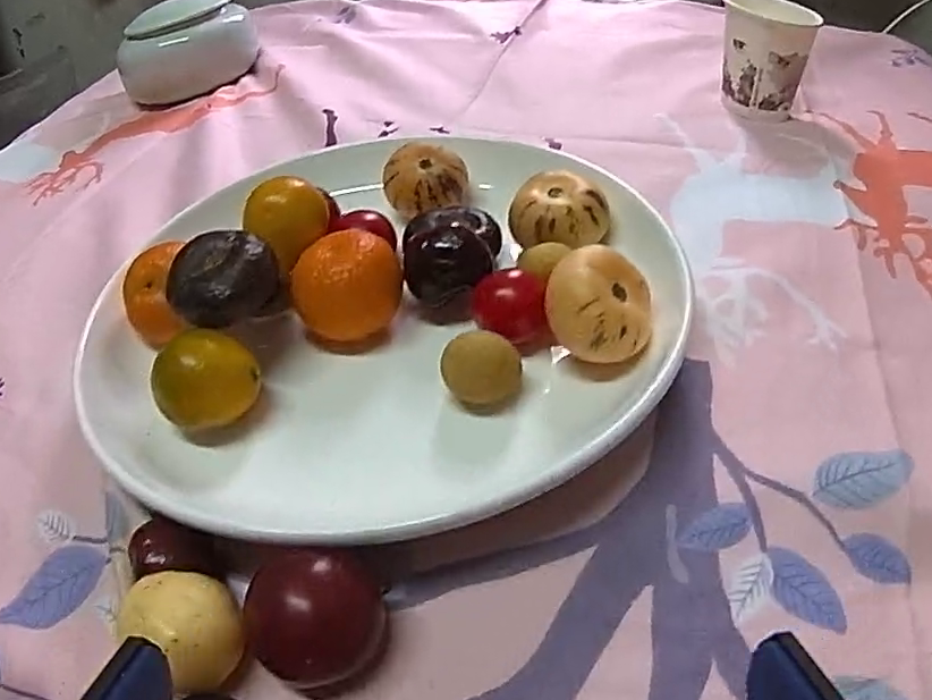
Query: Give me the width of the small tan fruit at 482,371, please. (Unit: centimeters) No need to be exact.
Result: The small tan fruit at 482,371: about 3 centimeters.
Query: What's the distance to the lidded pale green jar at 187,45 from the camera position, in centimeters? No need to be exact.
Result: 51 centimeters, roughly.
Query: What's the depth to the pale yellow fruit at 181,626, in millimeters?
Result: I'd estimate 175 millimeters.
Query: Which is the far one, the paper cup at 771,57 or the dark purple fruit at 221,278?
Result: The paper cup is farther.
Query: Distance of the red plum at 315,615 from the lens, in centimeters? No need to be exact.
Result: Approximately 18 centimeters.
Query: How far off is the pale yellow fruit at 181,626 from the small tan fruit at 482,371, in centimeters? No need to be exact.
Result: They're about 13 centimeters apart.
